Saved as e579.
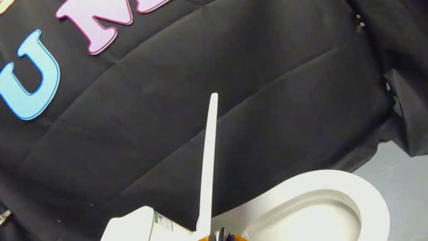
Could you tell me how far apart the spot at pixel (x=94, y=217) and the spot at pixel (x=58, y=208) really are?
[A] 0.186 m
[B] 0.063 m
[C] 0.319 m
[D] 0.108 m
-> [A] 0.186 m
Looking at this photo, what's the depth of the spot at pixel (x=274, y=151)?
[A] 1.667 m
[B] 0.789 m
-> [B] 0.789 m
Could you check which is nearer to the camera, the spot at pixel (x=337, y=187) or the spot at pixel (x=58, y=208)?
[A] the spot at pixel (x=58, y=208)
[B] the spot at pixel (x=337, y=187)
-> [B] the spot at pixel (x=337, y=187)
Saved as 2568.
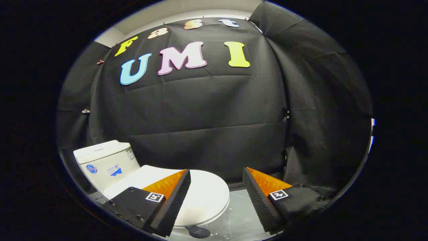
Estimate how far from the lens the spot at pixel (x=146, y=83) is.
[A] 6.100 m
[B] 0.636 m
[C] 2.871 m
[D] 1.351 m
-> [B] 0.636 m
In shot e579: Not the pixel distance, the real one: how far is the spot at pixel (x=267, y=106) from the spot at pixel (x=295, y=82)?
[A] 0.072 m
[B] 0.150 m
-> [B] 0.150 m
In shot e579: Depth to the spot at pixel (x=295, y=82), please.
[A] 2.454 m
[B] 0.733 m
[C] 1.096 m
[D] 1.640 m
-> [B] 0.733 m
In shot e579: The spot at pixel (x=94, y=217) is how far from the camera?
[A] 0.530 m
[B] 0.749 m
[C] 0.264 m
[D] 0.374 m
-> [B] 0.749 m
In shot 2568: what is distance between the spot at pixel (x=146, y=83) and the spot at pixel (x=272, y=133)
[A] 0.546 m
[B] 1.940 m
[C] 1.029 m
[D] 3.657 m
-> [C] 1.029 m
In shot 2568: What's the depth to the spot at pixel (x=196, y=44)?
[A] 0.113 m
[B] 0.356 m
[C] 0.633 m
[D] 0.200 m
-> [C] 0.633 m
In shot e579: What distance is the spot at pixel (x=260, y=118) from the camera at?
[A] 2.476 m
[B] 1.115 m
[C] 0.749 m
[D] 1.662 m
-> [C] 0.749 m
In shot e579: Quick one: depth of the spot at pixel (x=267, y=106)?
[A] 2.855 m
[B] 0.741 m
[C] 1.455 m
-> [B] 0.741 m
